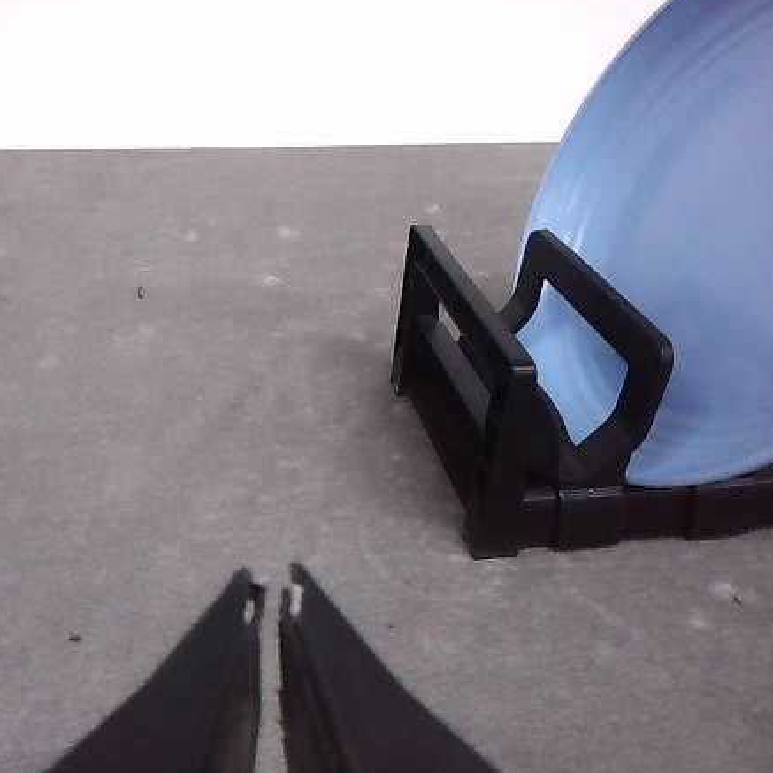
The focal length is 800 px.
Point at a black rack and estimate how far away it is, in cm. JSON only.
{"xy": [536, 489], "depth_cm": 28.5}
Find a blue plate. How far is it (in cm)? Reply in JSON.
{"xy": [678, 186], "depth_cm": 33.3}
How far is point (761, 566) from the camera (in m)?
0.284
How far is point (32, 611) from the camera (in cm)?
26.5
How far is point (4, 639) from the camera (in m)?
0.256
